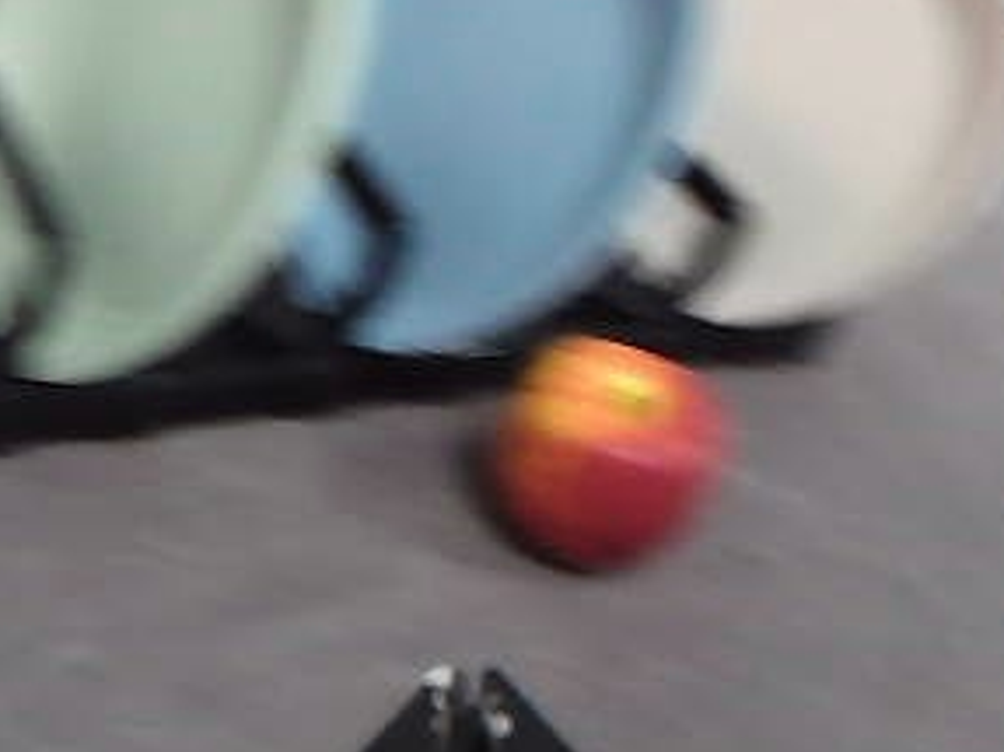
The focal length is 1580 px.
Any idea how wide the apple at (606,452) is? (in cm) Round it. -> 7 cm.
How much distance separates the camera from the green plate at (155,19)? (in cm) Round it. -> 54 cm.
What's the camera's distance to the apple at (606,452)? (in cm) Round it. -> 50 cm.
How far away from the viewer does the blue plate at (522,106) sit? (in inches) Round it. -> 22 in.
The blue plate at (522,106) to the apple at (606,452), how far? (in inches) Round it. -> 5 in.
